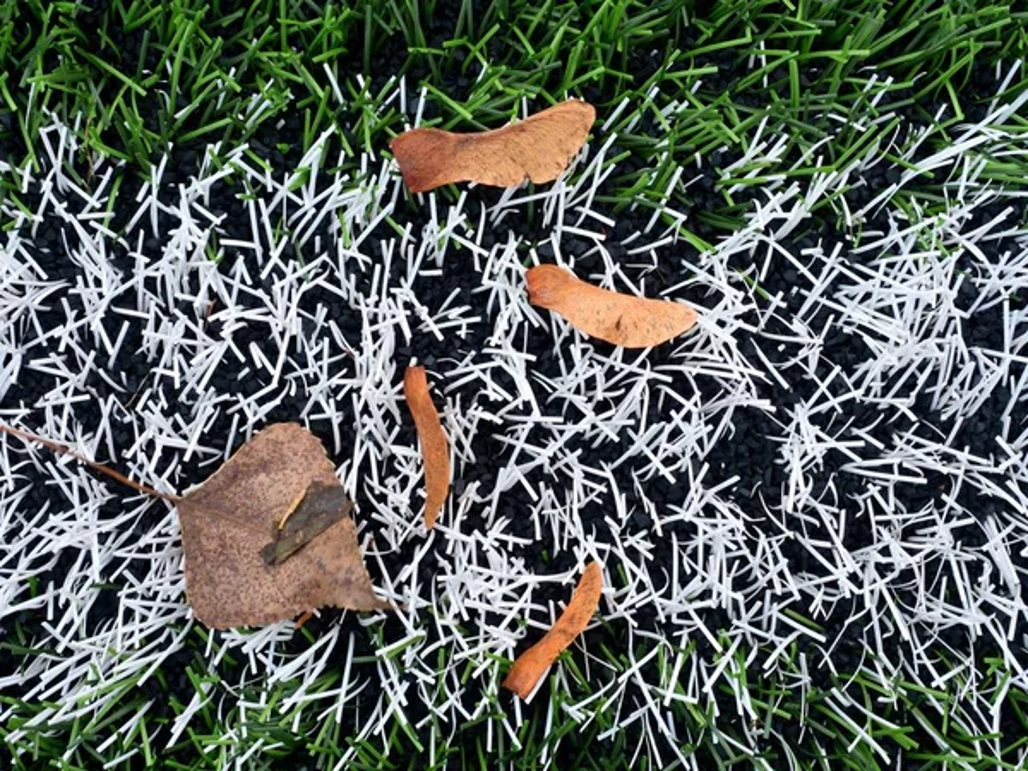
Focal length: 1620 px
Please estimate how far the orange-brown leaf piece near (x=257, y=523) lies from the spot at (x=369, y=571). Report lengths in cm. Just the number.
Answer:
2.6
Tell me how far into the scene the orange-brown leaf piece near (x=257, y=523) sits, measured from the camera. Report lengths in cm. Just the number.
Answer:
34.8
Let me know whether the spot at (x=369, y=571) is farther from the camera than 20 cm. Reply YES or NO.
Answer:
YES
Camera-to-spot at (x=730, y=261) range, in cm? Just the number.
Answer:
36.1
